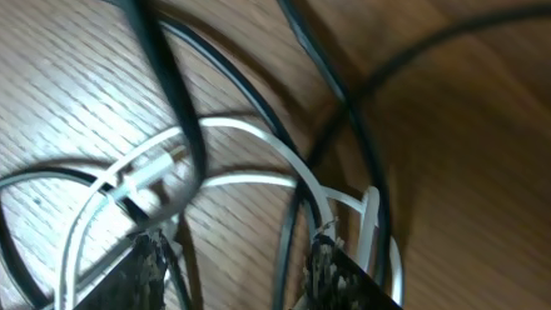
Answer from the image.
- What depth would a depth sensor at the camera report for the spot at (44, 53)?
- 0.143 metres
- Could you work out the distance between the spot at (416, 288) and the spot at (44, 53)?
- 0.165 metres
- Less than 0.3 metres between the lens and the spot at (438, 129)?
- yes
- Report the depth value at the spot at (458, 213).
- 0.151 metres
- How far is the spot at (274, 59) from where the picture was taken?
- 0.140 metres
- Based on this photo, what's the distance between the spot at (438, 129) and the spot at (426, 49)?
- 0.027 metres
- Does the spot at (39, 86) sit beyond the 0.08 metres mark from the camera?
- yes
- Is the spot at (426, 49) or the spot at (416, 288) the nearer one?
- the spot at (426, 49)
